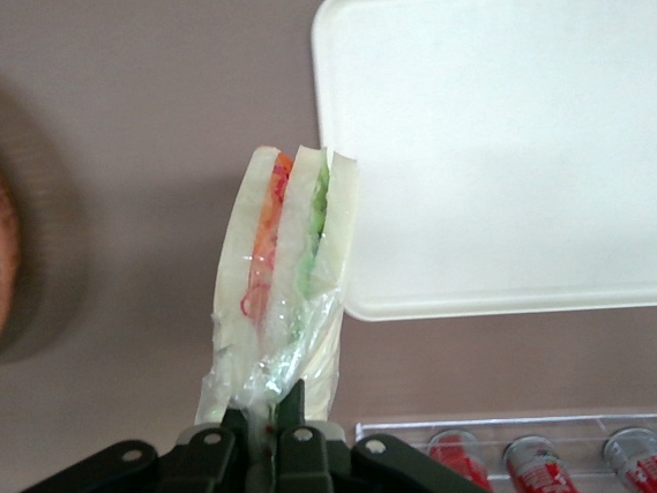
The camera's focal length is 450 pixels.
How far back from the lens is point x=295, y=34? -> Its depth is about 342 millimeters.
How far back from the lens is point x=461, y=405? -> Its depth is about 438 millimeters.
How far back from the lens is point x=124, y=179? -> Its depth is about 384 millimeters.
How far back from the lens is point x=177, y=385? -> Its depth is about 446 millimeters.
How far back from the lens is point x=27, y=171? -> Its depth is about 385 millimeters.
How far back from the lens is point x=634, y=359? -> Its depth is about 413 millimeters.
